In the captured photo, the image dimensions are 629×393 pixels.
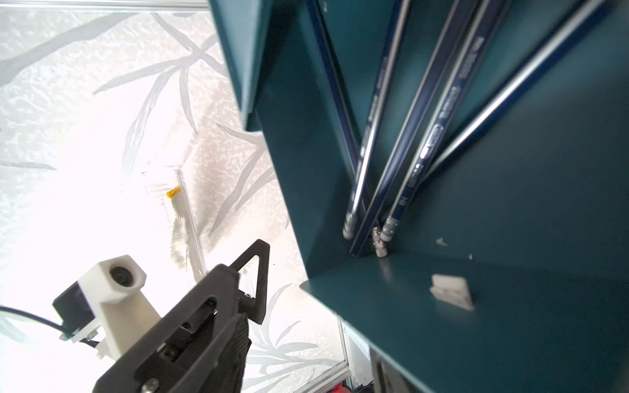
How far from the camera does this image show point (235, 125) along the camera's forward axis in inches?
21.17

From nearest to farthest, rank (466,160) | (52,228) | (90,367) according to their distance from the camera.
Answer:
(466,160)
(52,228)
(90,367)

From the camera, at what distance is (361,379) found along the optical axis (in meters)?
0.694

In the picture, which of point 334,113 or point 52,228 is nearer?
point 334,113

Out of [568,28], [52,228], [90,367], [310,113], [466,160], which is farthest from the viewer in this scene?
[90,367]

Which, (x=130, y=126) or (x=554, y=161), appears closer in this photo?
(x=554, y=161)

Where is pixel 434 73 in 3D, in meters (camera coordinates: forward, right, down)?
(0.091, 0.053, -0.048)

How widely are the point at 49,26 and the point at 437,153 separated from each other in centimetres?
65.7

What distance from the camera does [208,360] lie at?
0.068 metres

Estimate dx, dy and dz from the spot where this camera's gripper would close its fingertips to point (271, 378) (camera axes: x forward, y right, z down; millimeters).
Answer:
(576, -110, 462)

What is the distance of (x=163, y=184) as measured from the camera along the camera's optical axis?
39.9cm

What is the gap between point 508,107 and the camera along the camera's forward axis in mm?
78

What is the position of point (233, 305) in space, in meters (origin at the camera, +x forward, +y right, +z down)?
(0.124, -0.042, 0.057)

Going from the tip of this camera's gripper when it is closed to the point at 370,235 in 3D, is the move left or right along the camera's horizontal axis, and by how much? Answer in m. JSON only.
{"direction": "right", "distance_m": 0.042}

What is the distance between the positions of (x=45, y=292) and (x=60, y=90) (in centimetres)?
37.3

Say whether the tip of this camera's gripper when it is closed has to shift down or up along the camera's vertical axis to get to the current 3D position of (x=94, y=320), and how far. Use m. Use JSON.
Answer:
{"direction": "down", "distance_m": 0.032}

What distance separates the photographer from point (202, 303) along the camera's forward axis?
123 mm

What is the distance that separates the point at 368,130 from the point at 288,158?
0.177 feet

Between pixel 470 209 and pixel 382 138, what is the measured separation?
58 millimetres

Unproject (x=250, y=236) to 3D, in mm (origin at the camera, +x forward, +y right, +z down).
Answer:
(589, -151, 96)

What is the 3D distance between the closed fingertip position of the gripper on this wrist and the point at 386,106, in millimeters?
111

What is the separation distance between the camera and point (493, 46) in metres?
0.078

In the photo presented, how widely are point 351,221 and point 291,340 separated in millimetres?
666

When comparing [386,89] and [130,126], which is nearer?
[386,89]

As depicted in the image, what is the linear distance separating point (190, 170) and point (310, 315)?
52.4 cm

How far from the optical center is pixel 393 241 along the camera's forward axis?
0.150 metres

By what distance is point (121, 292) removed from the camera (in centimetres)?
16.7
